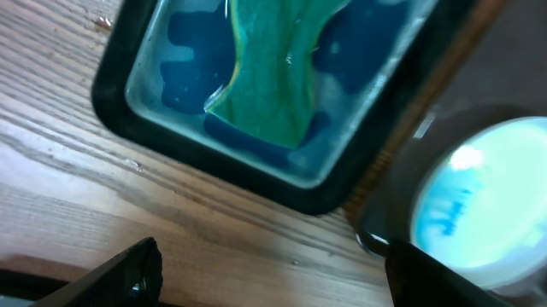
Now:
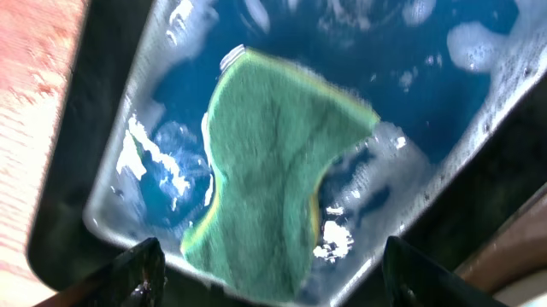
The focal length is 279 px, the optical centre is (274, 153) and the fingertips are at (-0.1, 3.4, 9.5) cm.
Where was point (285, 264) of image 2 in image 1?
[292, 111]
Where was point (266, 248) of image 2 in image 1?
[279, 92]
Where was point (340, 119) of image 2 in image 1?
out of view
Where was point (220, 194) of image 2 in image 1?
[241, 54]
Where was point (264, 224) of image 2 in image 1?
[277, 71]
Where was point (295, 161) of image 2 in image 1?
[298, 20]
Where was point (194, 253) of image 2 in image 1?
[221, 106]
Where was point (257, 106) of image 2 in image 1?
out of view
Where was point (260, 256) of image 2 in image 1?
[274, 100]
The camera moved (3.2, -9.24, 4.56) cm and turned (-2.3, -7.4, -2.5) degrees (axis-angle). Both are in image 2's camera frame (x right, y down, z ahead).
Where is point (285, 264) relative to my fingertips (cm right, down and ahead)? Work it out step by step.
In image 1: (292, 111)
Lens distortion: small
Without the rotation = (292, 111) rotated by (2.3, 7.4, 2.5) degrees = (331, 100)
Shift in y = 100 - 264 = -164 px
Pixels from centre = 100 - 153 = -53 px
Depth = (focal length * move down - pixels from centre * move ahead) / shift = (279 * (-9.24) - (-53) * 4.56) / (-164) = (-2577.96 - (-241.68)) / (-164) = -2336.28 / (-164) = 14.2 cm
Right of the camera = (x - centre x) * depth / focal length = (285 - 274) * 14.2 / 279 = 0.6 cm
Down from the camera = (y - centre y) * depth / focal length = (264 - 153) * 14.2 / 279 = 5.6 cm
From the fingertips = (right, down, depth) - fingertips = (0.6, 5.6, 14.2) - (-0.1, 3.4, 9.5) = (0.7, 2.2, 4.7) cm
Between the fingers? no
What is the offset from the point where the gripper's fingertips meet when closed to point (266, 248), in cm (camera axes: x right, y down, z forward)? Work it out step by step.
In image 1: (279, 92)
Lens distortion: small
Without the rotation = (279, 92) rotated by (2.3, 7.4, 2.5) degrees = (319, 80)
Shift in y = 80 - 248 = -168 px
Pixels from centre = 80 - 153 = -73 px
Depth = (focal length * move down - pixels from centre * move ahead) / shift = (279 * (-9.24) - (-73) * 4.56) / (-168) = (-2577.96 - (-332.88)) / (-168) = -2245.08 / (-168) = 13.4 cm
Right of the camera = (x - centre x) * depth / focal length = (266 - 274) * 13.4 / 279 = -0.4 cm
Down from the camera = (y - centre y) * depth / focal length = (248 - 153) * 13.4 / 279 = 4.6 cm
From the fingertips = (right, down, depth) - fingertips = (-0.4, 4.6, 13.4) - (-0.1, 3.4, 9.5) = (-0.3, 1.2, 3.9) cm
Between the fingers? no
